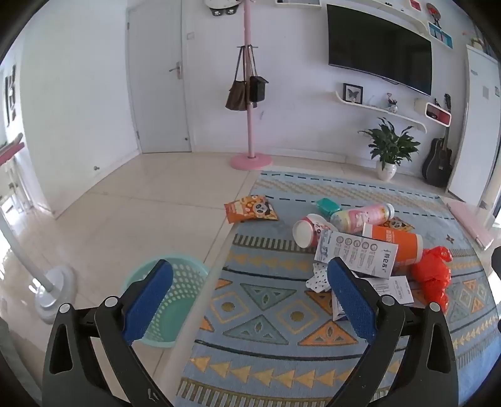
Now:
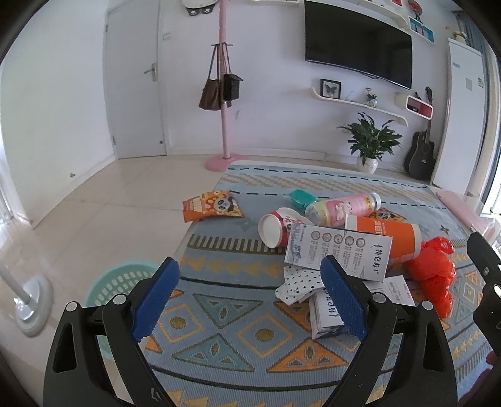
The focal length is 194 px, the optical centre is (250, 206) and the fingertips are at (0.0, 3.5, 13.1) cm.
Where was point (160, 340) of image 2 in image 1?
[213, 321]
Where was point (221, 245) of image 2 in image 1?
[261, 244]
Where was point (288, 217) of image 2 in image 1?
[317, 223]
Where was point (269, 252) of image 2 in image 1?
[300, 251]
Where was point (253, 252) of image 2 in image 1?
[288, 250]
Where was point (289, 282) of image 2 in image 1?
[317, 275]
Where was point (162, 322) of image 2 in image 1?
[214, 306]
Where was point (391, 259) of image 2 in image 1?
[397, 262]
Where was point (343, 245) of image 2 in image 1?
[360, 248]
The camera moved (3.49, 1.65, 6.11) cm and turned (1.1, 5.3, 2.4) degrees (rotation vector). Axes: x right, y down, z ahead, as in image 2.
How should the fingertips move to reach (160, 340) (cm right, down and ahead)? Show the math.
In image 1: (213, 321)
Lens distortion: too large to triangulate
Estimated depth ≈ 16.1 cm
Right of the camera ≈ -10.2 cm
Down from the camera ≈ 15.0 cm
Offset = (right, down, depth) − fingertips = (-10.2, 15.0, 16.1) − (0.0, 3.5, 13.1) = (-10.2, 11.5, 3.0) cm
Is that point where the fingertips would close? no
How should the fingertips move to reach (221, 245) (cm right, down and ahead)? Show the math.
In image 1: (261, 244)
Lens distortion: small
Without the rotation = (261, 244) rotated by (-1.1, -5.3, -2.4) degrees = (245, 248)
Disparity in x = 245 − 221 = 24 px
Pixels from centre = 245 − 250 = -5 px
Depth = (focal length × move right − pixels from centre × move ahead) / disparity = (194 × 3.49 − (-5) × 6.11) / 24 = (677.06 − (-30.55)) / 24 = 707.61 / 24 = 29.5 cm
Right of the camera ≈ -4.5 cm
Down from the camera ≈ 6.1 cm
Offset = (right, down, depth) − fingertips = (-4.5, 6.1, 29.5) − (0.0, 3.5, 13.1) = (-4.5, 2.6, 16.4) cm
Is that point where the fingertips would close? no
